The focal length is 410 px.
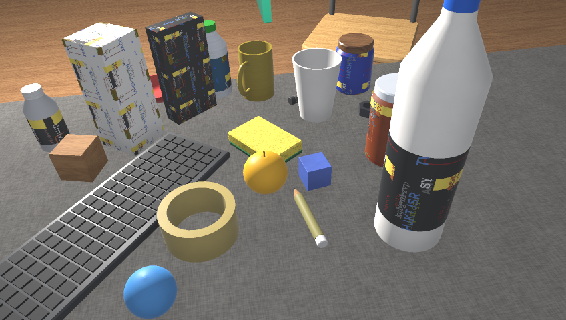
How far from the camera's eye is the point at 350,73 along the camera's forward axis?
2.587 ft

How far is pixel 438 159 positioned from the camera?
42.3 centimetres

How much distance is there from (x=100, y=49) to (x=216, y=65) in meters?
0.25

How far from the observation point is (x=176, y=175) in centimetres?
62.5

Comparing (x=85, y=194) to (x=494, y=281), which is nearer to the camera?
(x=494, y=281)

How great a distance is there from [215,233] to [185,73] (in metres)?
0.34

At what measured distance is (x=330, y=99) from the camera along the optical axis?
728 millimetres

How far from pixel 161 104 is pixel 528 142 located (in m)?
0.68

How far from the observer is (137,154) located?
694 mm

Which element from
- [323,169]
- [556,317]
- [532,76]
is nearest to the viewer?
[556,317]

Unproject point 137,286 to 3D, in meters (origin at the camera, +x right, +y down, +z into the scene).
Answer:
(-0.154, 0.134, 0.431)

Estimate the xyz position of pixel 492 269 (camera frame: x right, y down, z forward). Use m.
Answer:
(0.256, 0.134, 0.497)

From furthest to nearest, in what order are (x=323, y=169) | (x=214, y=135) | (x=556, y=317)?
(x=214, y=135)
(x=323, y=169)
(x=556, y=317)

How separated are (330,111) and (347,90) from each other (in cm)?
9.1

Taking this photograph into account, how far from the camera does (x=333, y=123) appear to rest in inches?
29.48

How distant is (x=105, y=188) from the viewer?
0.61 meters

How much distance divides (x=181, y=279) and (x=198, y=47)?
0.41 m

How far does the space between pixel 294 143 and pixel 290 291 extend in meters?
0.26

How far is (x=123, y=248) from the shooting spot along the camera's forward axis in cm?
52.2

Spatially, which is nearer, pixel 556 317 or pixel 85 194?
pixel 556 317

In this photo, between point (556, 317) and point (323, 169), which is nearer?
point (556, 317)

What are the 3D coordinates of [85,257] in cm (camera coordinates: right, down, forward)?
(-24.7, 12.2, 50.9)

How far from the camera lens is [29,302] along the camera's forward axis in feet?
1.52
